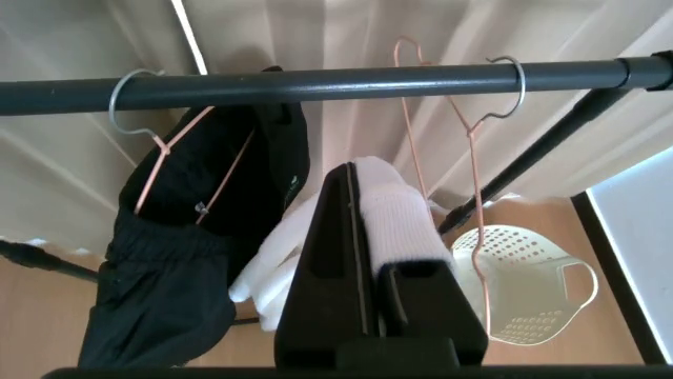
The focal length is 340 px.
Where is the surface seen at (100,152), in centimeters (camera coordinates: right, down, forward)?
(-50.4, -8.1, 74.2)

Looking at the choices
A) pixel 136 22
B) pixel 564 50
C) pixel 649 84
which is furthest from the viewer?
pixel 564 50

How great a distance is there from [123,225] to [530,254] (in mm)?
1331

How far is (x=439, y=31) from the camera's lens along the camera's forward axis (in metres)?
0.567

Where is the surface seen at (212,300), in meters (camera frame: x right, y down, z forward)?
(-0.147, 0.137, 0.422)

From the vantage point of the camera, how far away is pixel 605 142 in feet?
3.562

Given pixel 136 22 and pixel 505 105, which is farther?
pixel 505 105

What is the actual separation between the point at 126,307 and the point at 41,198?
839 mm

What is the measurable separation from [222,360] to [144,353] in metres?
0.968

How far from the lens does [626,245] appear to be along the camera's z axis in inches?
53.98

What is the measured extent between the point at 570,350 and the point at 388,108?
4.197 feet

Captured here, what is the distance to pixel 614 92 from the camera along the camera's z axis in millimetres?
304

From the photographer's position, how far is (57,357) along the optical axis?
3.934ft

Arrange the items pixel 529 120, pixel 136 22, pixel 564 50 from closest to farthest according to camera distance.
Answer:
pixel 136 22
pixel 564 50
pixel 529 120

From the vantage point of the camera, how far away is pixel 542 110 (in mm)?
856

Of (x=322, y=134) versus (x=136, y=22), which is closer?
(x=136, y=22)

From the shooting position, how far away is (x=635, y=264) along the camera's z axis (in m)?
1.342

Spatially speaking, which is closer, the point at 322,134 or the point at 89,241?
the point at 322,134

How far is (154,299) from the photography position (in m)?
0.360

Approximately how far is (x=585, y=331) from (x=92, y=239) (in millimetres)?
1956

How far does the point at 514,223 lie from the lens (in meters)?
1.533

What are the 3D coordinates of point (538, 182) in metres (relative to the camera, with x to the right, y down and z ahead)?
(0.837, -0.028, 1.381)

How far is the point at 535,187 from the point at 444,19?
1.145 meters
